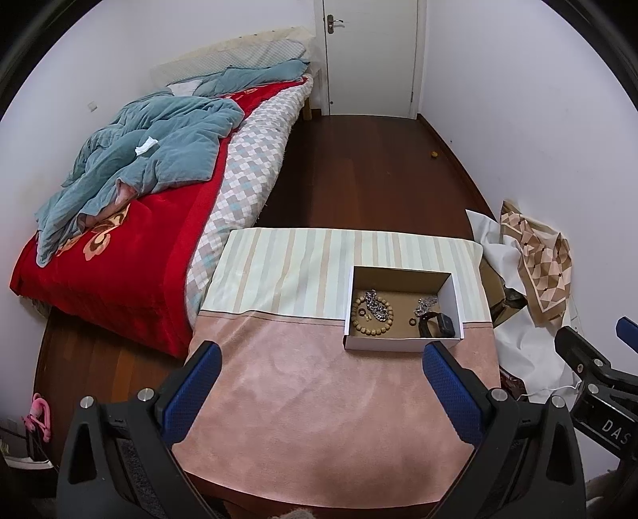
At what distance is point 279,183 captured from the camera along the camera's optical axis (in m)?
1.374

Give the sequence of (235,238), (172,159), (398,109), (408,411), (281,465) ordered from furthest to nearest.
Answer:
(398,109)
(172,159)
(235,238)
(408,411)
(281,465)

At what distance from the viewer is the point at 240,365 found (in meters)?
0.374

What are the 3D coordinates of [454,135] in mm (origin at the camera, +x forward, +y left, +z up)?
(1356, -951, 960)

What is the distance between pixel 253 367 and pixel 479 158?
152.5 centimetres

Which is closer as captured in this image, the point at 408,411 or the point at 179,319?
the point at 408,411

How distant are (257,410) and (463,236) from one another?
1.194 meters

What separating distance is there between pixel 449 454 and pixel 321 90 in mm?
2480

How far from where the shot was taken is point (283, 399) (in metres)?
0.343

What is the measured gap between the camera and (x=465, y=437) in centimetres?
6.2

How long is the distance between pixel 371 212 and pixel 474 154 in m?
0.797

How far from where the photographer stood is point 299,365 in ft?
1.229

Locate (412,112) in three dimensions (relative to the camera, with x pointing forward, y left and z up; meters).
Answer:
(1.905, -0.898, 1.550)

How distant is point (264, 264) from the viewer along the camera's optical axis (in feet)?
1.612

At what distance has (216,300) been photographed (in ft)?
1.464

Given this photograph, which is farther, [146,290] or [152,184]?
[152,184]

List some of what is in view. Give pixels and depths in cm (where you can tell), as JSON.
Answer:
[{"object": "small dark ring", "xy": [412, 320]}, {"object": "black wristwatch", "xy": [442, 324], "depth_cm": 33.0}, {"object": "chunky silver chain", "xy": [376, 306]}, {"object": "cloth-covered table", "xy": [319, 399], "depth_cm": 34.2}]

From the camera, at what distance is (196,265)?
457mm
